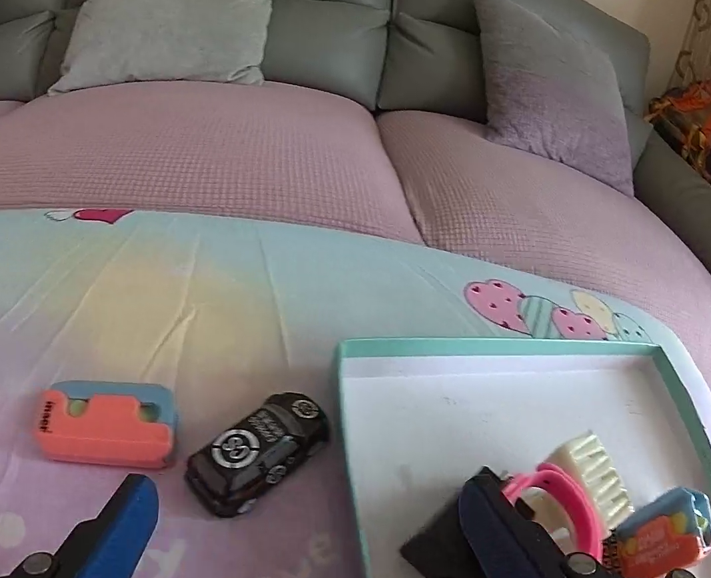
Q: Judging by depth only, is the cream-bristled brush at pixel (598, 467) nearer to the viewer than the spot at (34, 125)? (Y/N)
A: Y
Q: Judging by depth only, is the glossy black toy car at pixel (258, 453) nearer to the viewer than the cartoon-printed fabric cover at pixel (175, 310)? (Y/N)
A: Y
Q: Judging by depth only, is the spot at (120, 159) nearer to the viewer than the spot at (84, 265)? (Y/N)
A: N
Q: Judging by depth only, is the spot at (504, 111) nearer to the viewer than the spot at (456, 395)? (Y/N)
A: N
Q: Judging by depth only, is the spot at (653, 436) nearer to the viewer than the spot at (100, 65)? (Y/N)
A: Y
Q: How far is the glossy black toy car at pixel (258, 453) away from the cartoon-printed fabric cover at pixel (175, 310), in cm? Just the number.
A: 11.7
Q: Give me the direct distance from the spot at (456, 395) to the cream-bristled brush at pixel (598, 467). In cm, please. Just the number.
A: 9.5
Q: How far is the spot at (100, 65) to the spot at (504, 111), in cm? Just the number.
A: 72.9
